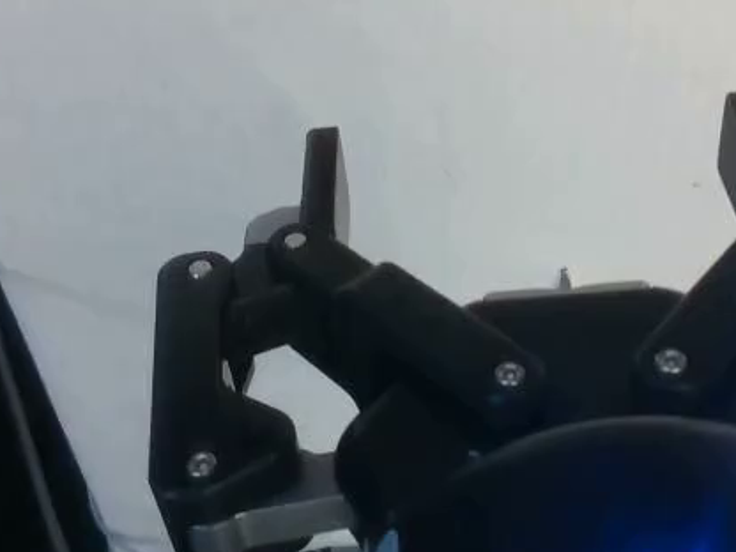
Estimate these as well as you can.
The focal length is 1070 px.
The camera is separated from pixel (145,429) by 84cm.
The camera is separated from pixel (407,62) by 61cm.
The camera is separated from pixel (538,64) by 61cm.
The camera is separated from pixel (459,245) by 70cm.
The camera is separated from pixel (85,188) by 68cm.
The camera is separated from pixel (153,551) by 94cm.
